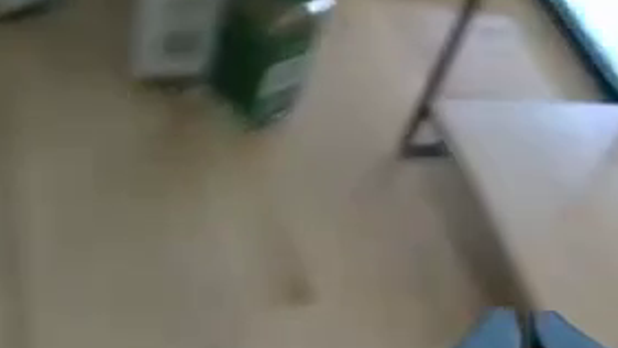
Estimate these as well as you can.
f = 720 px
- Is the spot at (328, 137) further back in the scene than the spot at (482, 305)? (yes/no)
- Yes.
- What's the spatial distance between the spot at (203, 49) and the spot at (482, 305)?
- 223 millimeters.
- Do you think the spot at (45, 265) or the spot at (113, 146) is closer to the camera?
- The spot at (45, 265).
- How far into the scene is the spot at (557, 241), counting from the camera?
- 391 millimeters.
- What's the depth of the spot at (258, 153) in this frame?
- 443 millimeters.
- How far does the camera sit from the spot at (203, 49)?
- 443 millimeters.
